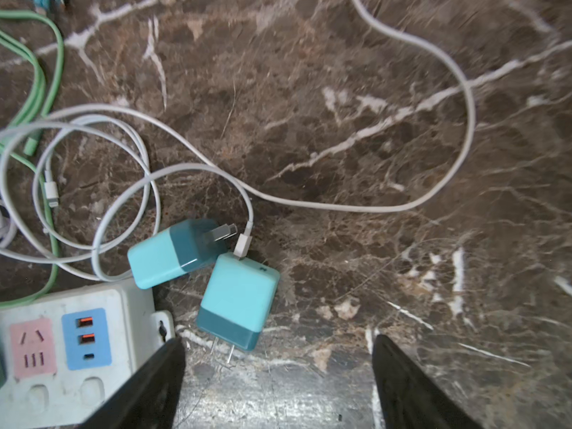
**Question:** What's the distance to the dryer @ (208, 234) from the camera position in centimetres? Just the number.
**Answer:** can't see any dryer

